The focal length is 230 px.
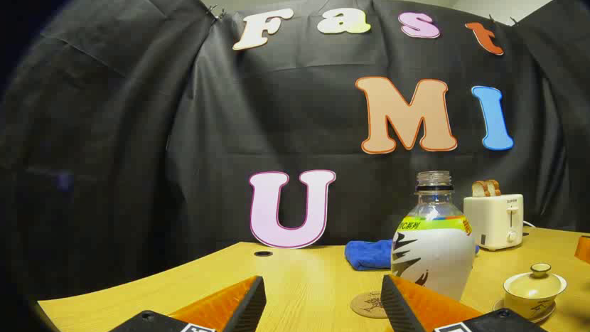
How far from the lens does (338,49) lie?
0.713 meters

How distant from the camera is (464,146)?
57.4 centimetres

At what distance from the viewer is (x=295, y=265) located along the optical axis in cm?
45.2

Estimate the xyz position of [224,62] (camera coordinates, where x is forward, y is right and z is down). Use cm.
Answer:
(77.9, -28.6, -45.7)

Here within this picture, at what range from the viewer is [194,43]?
0.796m

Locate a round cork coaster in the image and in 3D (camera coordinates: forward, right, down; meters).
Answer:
[369, 305], at (0.237, 0.094, 0.211)

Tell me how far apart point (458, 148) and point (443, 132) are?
0.262ft

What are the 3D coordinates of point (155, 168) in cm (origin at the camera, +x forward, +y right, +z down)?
(66.0, -47.0, 0.0)

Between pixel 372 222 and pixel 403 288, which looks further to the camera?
pixel 372 222

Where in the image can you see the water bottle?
(433, 246)

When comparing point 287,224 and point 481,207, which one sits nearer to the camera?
point 481,207

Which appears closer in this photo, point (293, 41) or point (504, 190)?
point (504, 190)

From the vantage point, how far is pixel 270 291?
311mm

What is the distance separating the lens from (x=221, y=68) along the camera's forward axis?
2.536ft

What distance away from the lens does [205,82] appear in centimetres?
74.9

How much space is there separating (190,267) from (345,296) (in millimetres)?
330

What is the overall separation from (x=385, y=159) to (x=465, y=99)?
400 millimetres

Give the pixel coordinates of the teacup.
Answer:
(534, 288)

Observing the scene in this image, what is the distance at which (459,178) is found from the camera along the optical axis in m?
0.567

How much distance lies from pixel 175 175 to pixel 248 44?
2.124ft
